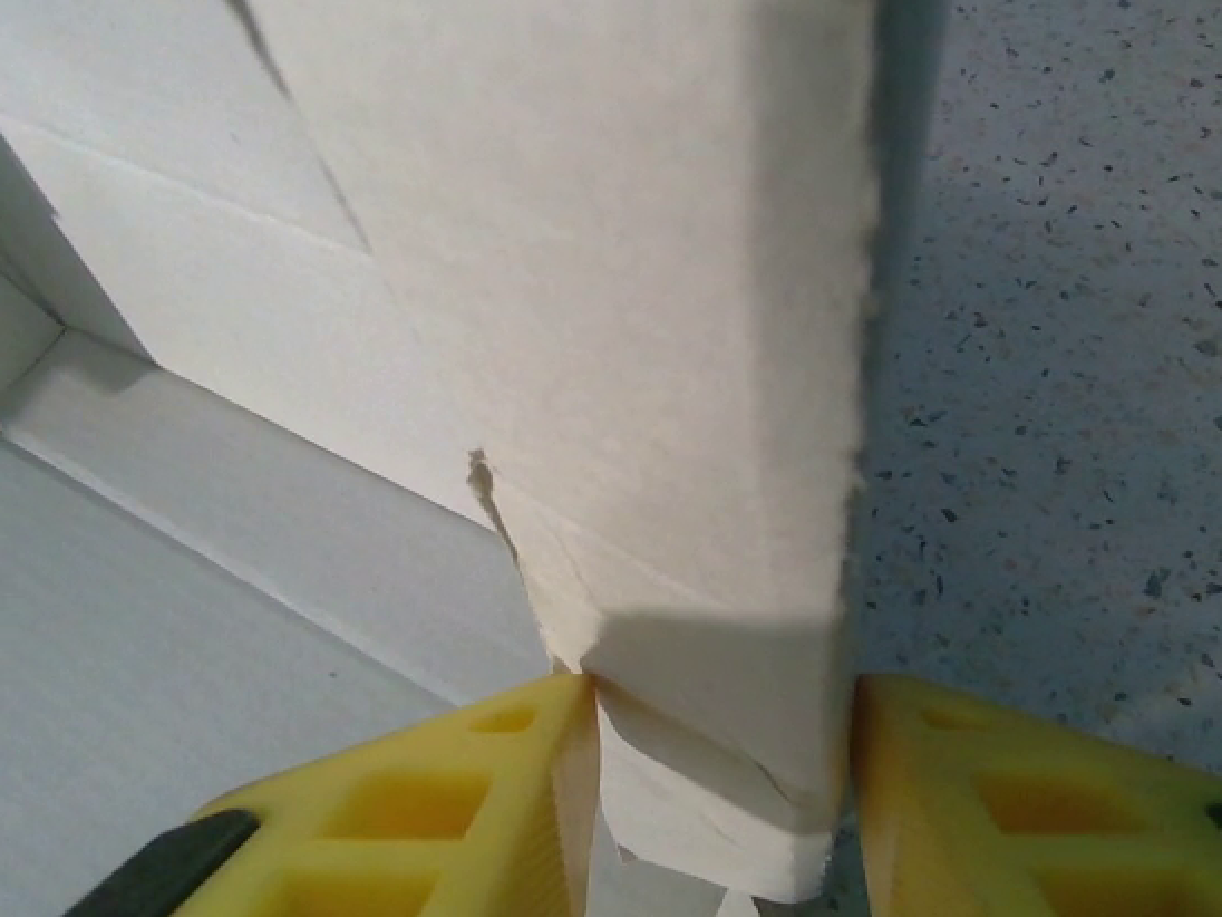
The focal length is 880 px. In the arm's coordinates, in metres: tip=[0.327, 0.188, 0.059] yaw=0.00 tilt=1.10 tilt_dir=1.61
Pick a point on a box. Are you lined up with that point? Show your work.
Box: at (507, 159)
Going straight down, the gripper lands at: (723, 721)
Offset right in the picture ~ -0.005 m
Offset up in the picture ~ 0.010 m
Picture right, in the arm's axes = (cos(yaw), sin(yaw)) = (cos(0.00), sin(0.00)) = (1.000, 0.000)
Picture up, in the arm's axes = (-sin(yaw), cos(yaw)) = (0.000, 1.000)
Move = offset right * picture right + offset up * picture up = -0.005 * (1.000, 0.000) + 0.010 * (0.000, 1.000) = (-0.005, 0.010) m
Goal = tip + move = (0.327, 0.188) + (-0.005, 0.010) = (0.322, 0.198) m
Distance to move = sqrt((-0.005)**2 + 0.010**2) = 0.011 m
Lined up (within 0.02 m)? 0.011 < 0.02, so yes
